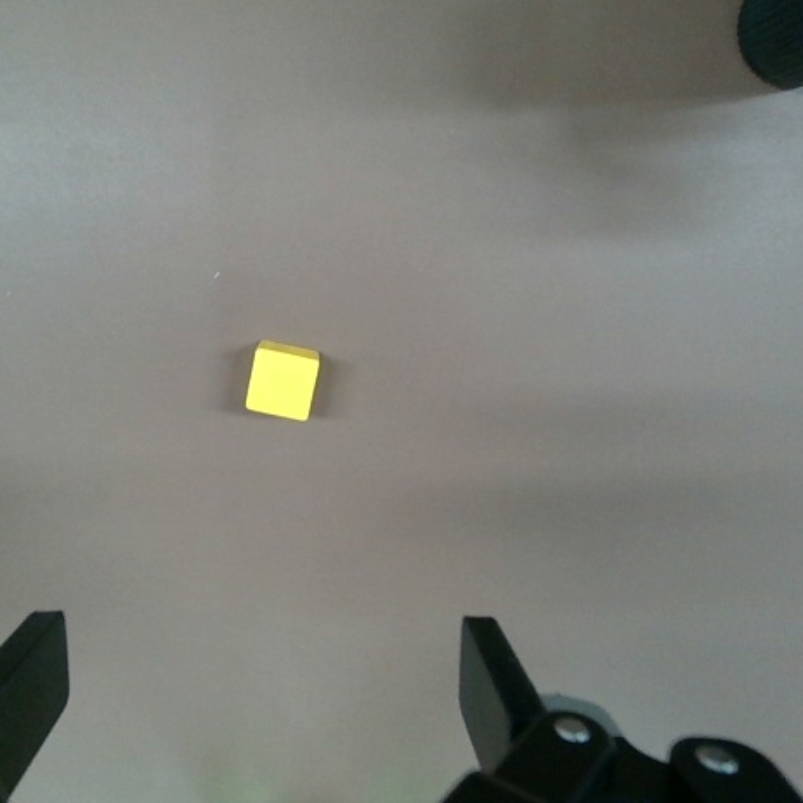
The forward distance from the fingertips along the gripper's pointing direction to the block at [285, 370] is 36.1 cm.
